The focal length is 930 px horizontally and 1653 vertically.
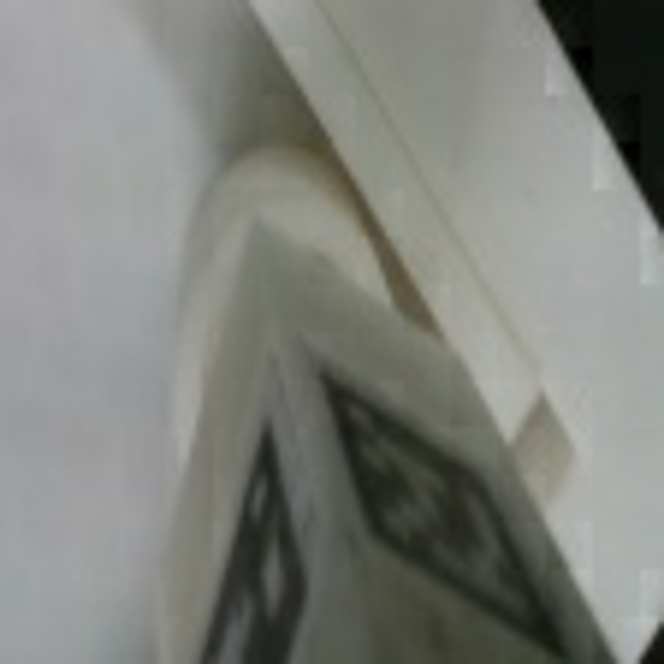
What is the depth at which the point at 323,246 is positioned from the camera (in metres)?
0.130

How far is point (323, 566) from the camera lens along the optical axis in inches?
2.97

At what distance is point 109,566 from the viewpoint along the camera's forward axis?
0.520 ft

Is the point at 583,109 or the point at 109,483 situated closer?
the point at 583,109

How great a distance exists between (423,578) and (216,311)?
0.179 feet

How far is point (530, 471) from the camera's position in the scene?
138 millimetres

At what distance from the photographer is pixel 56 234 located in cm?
14.9

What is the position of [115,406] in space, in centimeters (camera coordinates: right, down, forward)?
(-3.6, 0.7, 15.5)

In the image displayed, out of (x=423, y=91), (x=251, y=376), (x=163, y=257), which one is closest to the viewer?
(x=251, y=376)

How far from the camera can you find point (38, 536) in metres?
0.156

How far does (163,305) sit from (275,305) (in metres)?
0.055

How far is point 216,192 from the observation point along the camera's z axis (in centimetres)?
14.8

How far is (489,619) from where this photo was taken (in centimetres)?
8.0

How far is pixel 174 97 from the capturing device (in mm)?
148

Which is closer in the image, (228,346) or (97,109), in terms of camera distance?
(228,346)

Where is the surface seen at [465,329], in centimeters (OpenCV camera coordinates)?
(1.9, 0.0, 13.4)

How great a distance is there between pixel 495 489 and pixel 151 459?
0.239 feet

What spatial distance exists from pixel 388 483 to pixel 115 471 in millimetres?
81

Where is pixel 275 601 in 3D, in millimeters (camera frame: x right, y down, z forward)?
(-5, 13, 83)

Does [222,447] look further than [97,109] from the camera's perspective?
No

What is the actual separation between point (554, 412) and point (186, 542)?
60 mm

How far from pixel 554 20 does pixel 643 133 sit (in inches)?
0.74

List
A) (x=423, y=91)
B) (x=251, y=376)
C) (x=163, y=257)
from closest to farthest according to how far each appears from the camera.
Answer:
(x=251, y=376), (x=423, y=91), (x=163, y=257)
